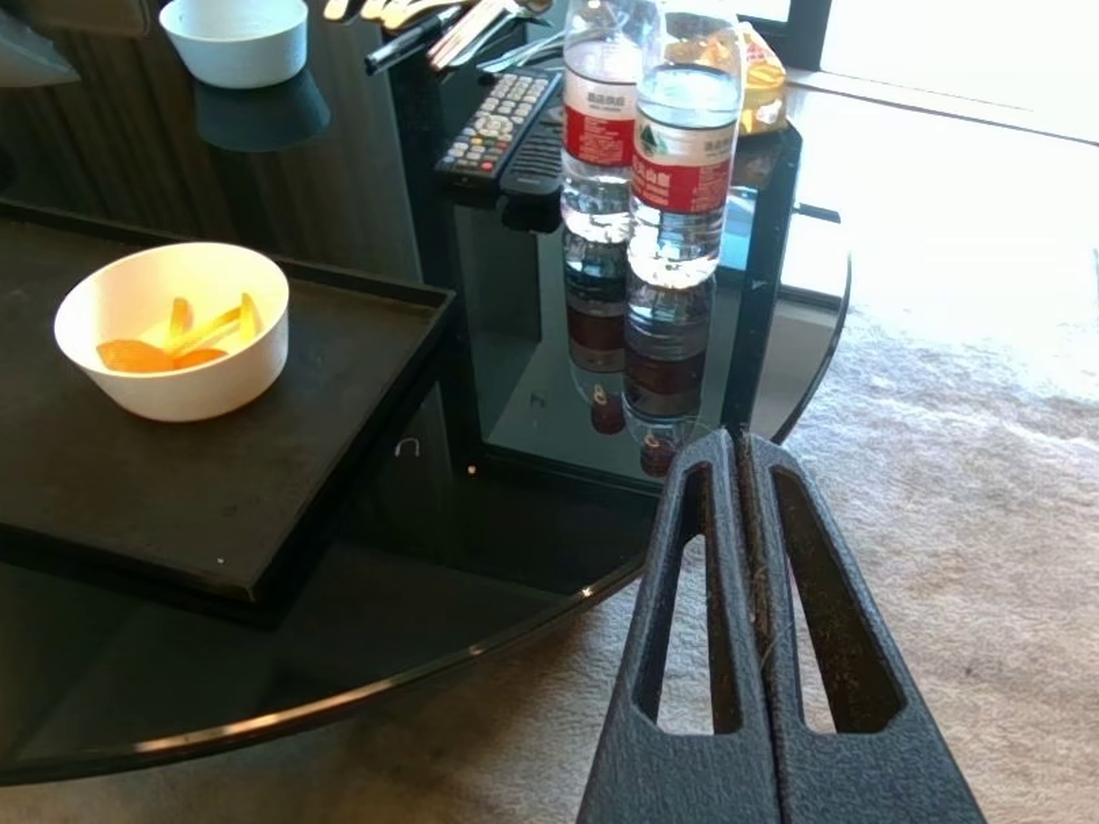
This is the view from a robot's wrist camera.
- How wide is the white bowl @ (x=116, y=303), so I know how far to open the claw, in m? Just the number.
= 0.121
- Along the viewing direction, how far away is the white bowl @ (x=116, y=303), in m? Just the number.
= 0.511
